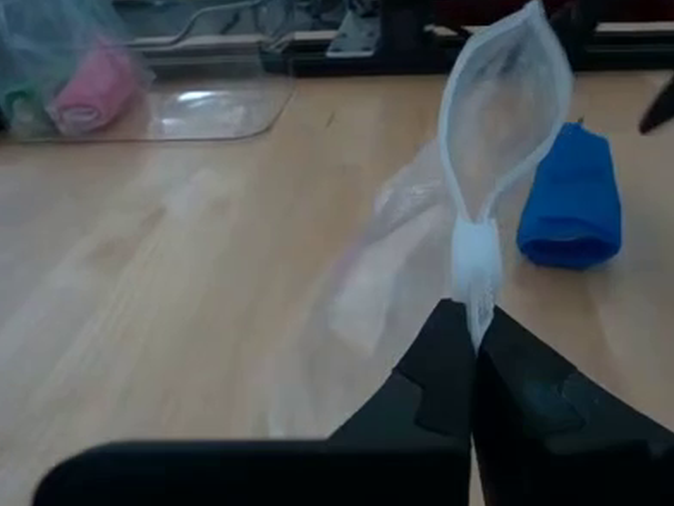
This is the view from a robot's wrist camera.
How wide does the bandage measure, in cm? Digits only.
4.8

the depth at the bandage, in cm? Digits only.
29.6

